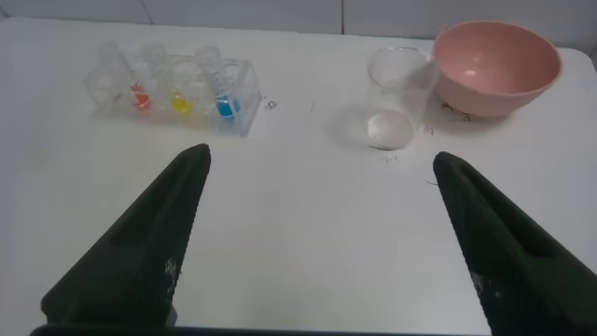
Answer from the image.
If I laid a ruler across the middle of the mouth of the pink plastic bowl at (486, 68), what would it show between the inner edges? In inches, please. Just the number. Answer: 5.6
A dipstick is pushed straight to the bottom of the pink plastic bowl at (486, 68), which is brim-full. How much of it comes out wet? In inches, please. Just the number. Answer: 2.5
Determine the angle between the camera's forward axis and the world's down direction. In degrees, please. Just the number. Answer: 34
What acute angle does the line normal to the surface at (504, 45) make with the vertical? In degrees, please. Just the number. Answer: 66
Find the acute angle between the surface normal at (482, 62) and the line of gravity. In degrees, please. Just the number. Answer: 45
